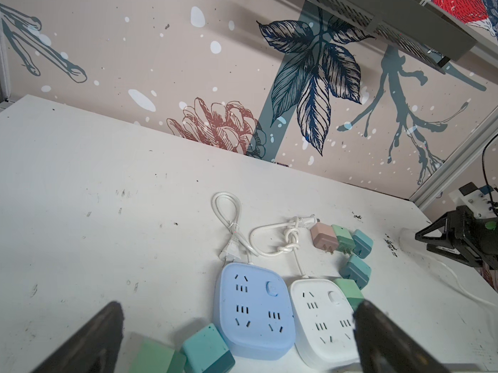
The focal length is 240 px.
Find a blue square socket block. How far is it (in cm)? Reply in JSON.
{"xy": [251, 310], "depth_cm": 28.7}
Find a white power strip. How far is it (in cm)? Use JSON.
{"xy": [322, 311], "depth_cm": 32.3}
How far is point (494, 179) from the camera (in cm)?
67.2
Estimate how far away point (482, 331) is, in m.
0.46
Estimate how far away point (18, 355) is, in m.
0.21
